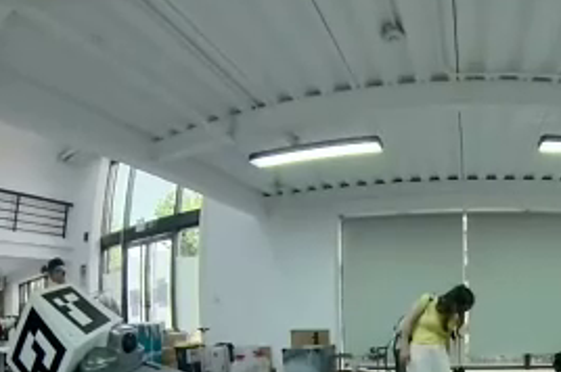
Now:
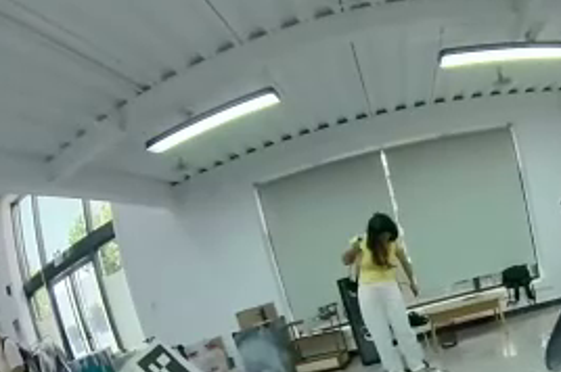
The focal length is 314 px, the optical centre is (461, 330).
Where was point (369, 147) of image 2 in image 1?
[454, 208]
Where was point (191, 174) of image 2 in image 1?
[284, 191]
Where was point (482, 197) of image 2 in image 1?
[551, 277]
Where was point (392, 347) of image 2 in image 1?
out of view
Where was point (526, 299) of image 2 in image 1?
out of view
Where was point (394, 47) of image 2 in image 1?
[498, 122]
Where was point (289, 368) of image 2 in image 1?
out of view
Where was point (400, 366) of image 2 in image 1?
out of view
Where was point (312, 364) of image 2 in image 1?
out of view
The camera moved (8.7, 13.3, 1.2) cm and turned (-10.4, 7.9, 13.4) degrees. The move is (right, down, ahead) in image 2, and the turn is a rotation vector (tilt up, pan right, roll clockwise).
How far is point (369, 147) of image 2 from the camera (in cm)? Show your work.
Match in image 1: (454, 208)
Lens distortion: too large to triangulate
Depth ≈ 363.2 cm
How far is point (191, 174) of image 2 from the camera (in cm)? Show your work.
Match in image 1: (284, 191)
Lens distortion: too large to triangulate
Depth ≈ 314.8 cm
